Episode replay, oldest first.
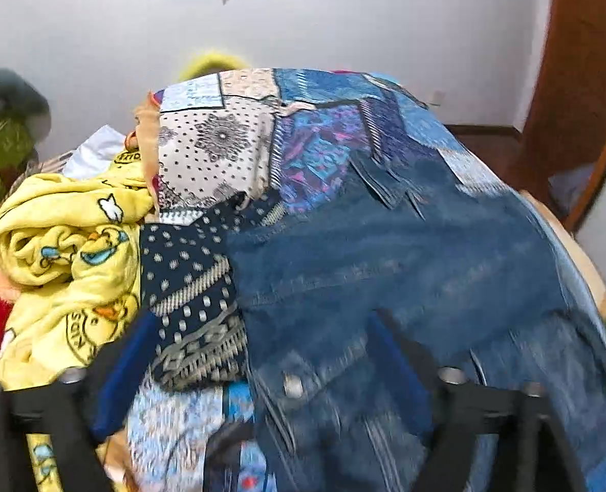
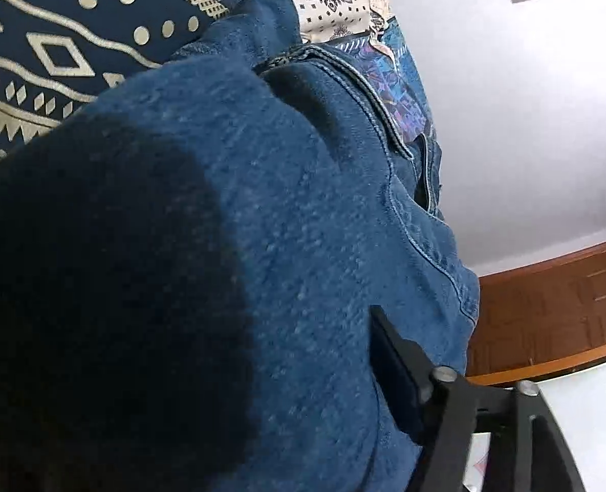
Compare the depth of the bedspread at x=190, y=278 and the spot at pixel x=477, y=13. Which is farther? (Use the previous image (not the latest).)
the spot at pixel x=477, y=13
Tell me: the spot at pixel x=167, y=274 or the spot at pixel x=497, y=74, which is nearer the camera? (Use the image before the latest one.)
the spot at pixel x=167, y=274
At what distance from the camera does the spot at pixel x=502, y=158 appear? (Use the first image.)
1651 mm
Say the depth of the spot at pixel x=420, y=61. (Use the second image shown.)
1107 mm
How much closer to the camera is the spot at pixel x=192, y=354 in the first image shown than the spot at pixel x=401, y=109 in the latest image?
99 mm
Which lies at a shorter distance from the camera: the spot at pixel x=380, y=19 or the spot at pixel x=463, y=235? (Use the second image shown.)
the spot at pixel x=380, y=19
